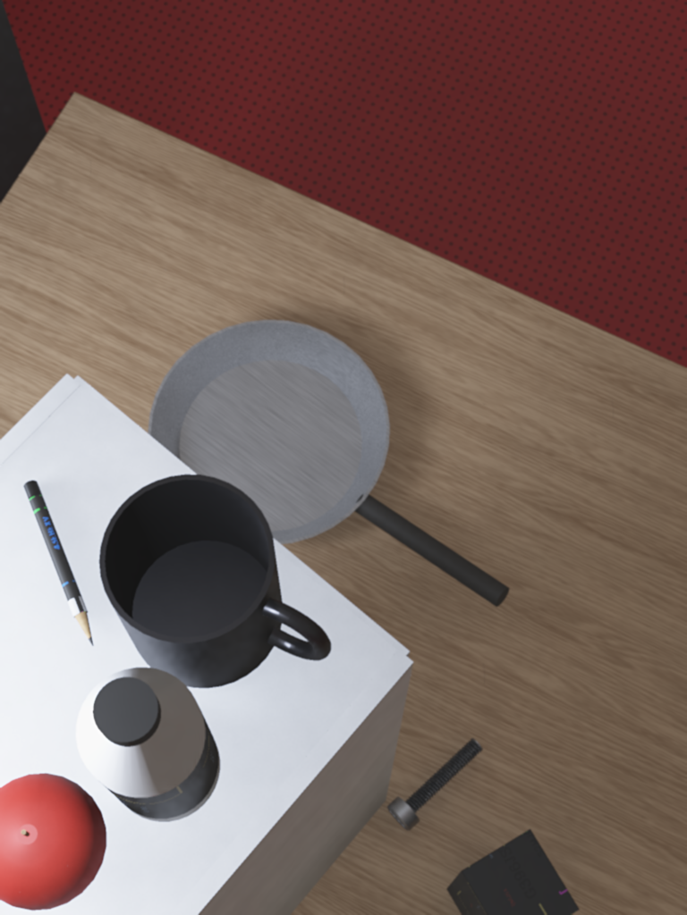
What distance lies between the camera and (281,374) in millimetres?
1592

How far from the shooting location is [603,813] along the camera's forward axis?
144.4 centimetres

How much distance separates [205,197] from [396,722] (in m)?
0.80

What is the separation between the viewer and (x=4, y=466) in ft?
3.02

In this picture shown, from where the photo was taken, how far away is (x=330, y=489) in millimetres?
1549

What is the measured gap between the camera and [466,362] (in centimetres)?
160.1

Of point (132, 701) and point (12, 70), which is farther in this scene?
point (12, 70)

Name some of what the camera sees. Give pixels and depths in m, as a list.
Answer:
- pan [292,433]: 1.569 m
- mug [200,582]: 0.893 m

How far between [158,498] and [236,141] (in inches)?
67.86

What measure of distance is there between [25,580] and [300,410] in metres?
0.70

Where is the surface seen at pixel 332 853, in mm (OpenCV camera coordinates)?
(-10, 345, 1340)

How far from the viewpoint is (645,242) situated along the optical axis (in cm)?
239.3

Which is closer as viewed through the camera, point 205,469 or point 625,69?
point 205,469

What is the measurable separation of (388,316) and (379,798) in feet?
1.70

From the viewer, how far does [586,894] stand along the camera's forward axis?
55.85 inches

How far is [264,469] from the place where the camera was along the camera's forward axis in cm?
155.6

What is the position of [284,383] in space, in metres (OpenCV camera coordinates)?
(-0.060, -0.076, 1.588)

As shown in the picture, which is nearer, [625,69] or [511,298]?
[511,298]
